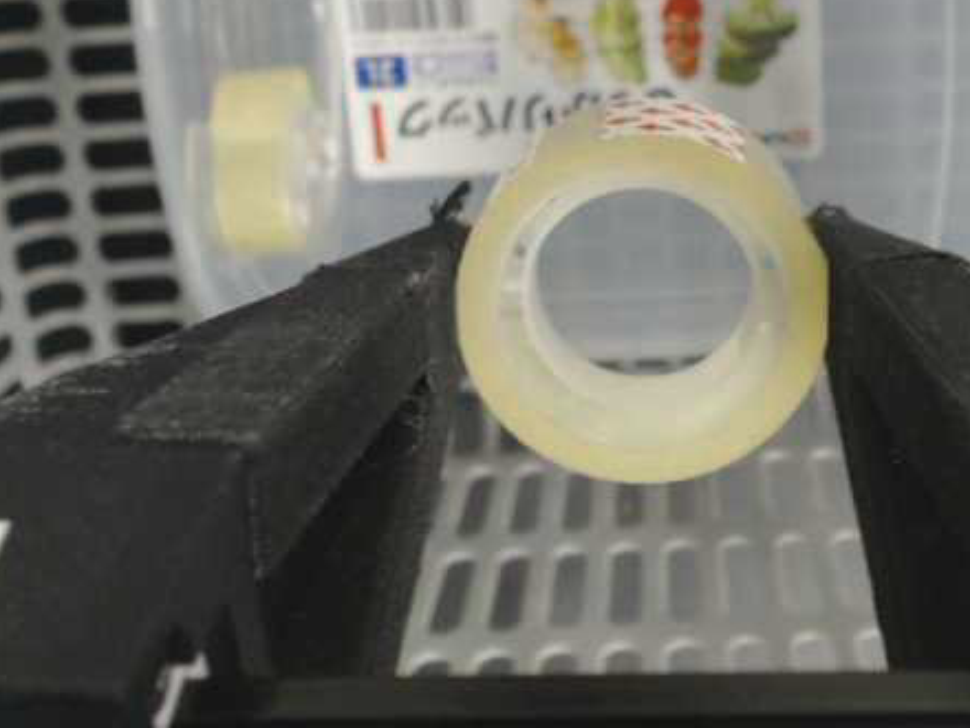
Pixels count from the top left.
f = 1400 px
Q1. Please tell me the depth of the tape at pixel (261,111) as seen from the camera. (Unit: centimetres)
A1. Approx. 30.6 centimetres

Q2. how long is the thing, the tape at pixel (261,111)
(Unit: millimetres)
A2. Approx. 40 millimetres

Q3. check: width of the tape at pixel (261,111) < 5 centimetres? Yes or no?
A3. Yes

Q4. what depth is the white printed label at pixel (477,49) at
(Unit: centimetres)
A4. Approx. 33.1 centimetres

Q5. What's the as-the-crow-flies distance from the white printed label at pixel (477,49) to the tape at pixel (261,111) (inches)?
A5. Approx. 2.1 inches

